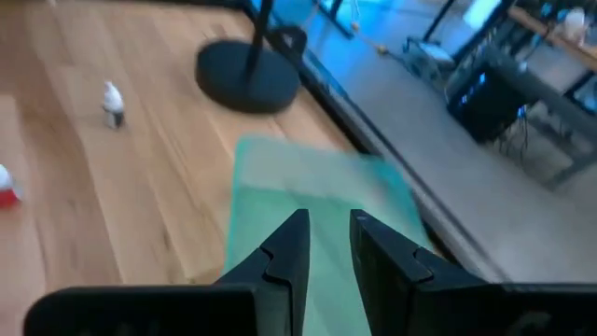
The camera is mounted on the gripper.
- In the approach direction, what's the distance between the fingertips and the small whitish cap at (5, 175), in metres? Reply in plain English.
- The approach depth from the fingertips to the small whitish cap at (5, 175) is about 0.112 metres.
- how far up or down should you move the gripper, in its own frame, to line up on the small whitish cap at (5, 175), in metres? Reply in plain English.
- For the arm to point straight at the small whitish cap at (5, 175), its up/down shift in gripper coordinates is 0.028 metres down.
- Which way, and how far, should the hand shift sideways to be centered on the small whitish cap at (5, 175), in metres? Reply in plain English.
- Relative to the jaws, the side-to-side position of the small whitish cap at (5, 175) is 0.233 metres left.
